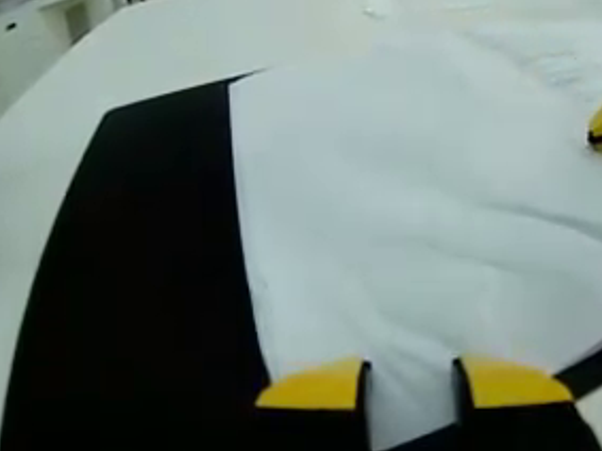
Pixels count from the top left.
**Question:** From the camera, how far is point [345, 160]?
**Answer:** 21.9cm

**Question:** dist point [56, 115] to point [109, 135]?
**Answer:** 11.7cm

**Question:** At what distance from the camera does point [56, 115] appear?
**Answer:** 37.3cm

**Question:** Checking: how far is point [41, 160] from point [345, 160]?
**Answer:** 24.0cm

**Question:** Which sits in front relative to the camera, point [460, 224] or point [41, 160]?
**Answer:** point [460, 224]

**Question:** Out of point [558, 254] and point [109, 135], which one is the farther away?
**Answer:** point [109, 135]

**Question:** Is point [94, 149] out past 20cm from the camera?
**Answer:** yes

